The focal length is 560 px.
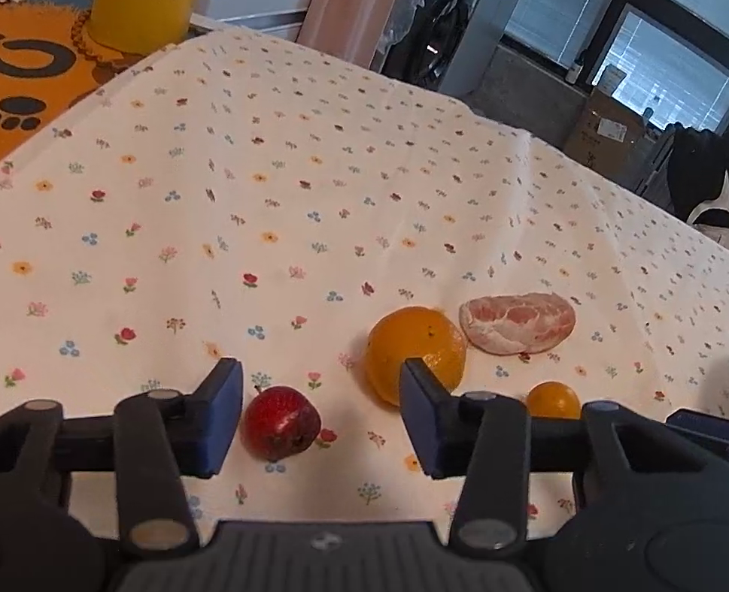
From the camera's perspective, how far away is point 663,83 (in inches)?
93.37

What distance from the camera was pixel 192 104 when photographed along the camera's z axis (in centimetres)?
28.8

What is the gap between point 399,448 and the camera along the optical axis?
8.03 inches

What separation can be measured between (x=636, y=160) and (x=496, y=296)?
2352 millimetres

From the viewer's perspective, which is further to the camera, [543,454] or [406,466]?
[406,466]

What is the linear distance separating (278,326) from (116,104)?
162 millimetres

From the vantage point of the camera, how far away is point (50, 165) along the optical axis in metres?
0.227

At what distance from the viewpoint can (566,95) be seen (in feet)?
8.192

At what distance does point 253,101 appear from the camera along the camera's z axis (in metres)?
0.349

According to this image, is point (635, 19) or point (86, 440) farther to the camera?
point (635, 19)

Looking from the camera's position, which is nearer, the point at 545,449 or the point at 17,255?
the point at 545,449

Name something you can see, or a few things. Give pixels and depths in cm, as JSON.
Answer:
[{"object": "small red fruit", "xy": [280, 424], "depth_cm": 17.1}]

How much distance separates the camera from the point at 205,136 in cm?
27.5

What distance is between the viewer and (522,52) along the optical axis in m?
2.590

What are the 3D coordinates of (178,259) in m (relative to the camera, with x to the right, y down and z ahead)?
(-0.072, -0.013, 0.209)

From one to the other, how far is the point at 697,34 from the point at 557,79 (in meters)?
0.781

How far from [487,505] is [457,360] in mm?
141

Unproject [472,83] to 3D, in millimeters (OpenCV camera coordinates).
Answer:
(537, -1026, 2563)
